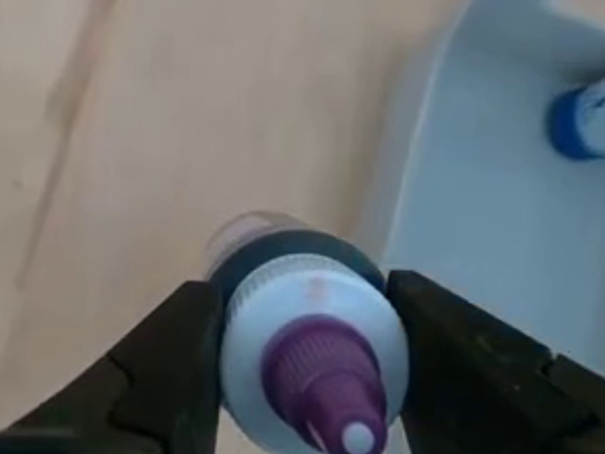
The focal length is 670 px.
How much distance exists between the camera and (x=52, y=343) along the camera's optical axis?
26.3 cm

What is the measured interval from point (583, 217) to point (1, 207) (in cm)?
26.3

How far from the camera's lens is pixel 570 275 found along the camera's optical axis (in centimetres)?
32.5

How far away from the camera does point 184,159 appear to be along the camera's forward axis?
279mm

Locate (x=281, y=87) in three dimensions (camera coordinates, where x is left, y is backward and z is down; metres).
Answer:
(0.010, -0.291, -0.062)

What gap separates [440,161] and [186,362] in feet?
0.824

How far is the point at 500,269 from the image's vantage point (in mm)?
315

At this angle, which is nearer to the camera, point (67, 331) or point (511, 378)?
point (511, 378)

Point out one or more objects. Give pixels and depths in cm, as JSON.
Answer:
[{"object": "purple bottle", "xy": [304, 366], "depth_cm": 8.4}]

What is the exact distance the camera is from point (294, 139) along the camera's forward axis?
29.2 cm

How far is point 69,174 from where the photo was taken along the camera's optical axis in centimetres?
26.6

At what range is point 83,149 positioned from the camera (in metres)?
0.268

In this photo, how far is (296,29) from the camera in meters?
0.294

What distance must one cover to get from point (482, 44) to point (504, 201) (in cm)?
7.3

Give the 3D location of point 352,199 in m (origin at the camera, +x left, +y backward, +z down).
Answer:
(-0.021, -0.299, -0.013)

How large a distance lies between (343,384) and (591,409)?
2.7 centimetres

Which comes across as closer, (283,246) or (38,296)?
(283,246)

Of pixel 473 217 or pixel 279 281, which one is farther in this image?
pixel 473 217
